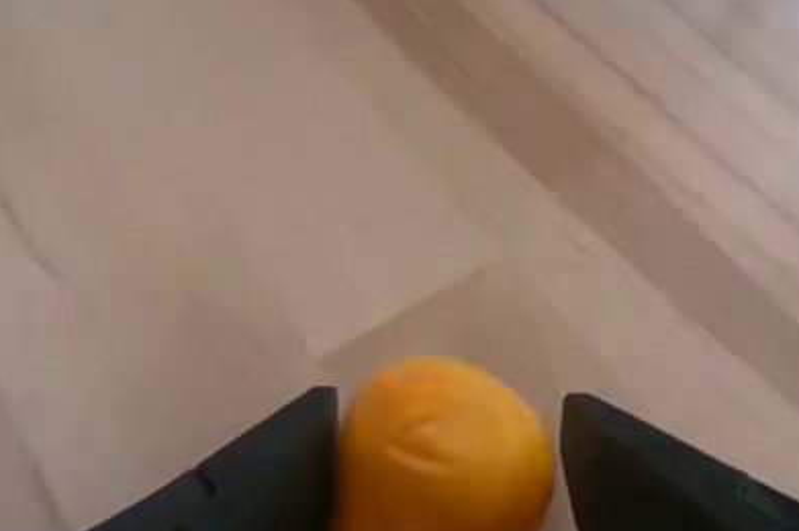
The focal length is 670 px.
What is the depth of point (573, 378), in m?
0.126
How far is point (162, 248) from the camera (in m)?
0.126
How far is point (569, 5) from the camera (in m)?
0.190
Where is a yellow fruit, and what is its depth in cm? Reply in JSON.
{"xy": [448, 458], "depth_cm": 8.9}
